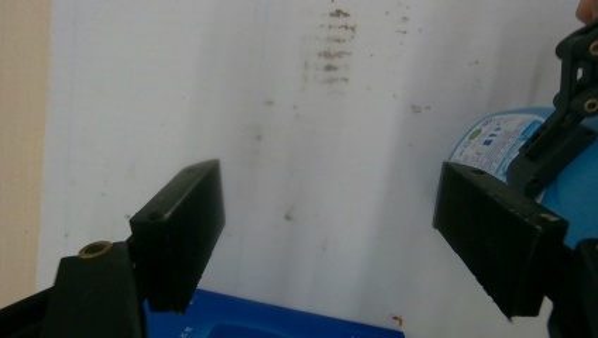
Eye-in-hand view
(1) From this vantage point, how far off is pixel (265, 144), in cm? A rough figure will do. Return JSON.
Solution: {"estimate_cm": 27}
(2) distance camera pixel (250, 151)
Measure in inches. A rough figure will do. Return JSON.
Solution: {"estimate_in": 11}
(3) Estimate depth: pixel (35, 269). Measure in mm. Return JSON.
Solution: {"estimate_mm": 304}
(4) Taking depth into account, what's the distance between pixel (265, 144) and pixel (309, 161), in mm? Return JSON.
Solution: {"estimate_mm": 41}
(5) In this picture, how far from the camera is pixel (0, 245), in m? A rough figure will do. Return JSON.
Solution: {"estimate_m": 0.31}
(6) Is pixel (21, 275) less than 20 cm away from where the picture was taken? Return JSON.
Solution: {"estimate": false}
